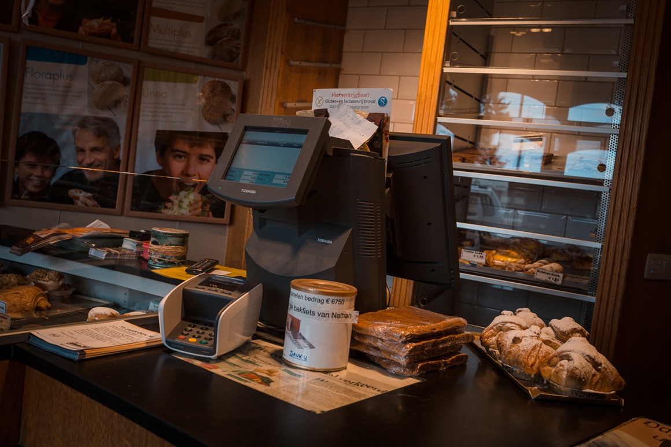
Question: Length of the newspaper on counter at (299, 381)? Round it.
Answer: Approximately 0.4 m.

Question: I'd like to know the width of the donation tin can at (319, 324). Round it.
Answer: Best guess: 0.1 m.

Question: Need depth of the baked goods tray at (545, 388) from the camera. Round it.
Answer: Its depth is about 1.5 m.

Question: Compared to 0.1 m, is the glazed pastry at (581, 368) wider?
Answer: No.

